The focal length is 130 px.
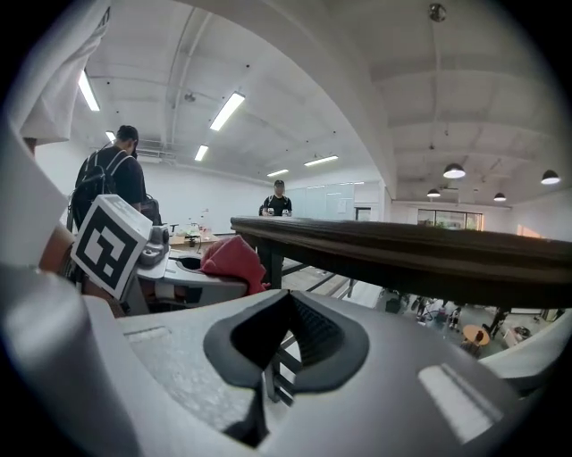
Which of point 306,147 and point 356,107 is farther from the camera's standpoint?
point 306,147

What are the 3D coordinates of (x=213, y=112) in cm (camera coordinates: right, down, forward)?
(-195.7, -290.5, 253.6)

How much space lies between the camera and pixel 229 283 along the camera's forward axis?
143 mm

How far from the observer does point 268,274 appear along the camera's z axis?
0.312 metres

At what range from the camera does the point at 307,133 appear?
3736 mm

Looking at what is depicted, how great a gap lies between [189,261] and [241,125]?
450.7cm

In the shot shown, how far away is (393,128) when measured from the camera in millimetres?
2531

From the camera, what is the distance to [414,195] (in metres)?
4.824

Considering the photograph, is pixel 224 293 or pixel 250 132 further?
pixel 250 132

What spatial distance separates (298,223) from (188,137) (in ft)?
18.276

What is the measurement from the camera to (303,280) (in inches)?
80.54

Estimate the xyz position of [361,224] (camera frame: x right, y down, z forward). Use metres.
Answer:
(0.094, -0.002, 0.166)

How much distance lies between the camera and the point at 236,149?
4.698 metres

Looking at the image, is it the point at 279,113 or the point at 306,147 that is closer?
the point at 279,113

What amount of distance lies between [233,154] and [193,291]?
248.55 inches

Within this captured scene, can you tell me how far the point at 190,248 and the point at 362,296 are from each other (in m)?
1.871

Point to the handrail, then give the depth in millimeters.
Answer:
[402,250], 128 millimeters

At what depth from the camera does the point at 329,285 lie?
192.3 cm

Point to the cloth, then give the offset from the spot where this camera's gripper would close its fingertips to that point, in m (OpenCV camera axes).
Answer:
(234, 256), offset (-0.067, -0.012, 0.063)
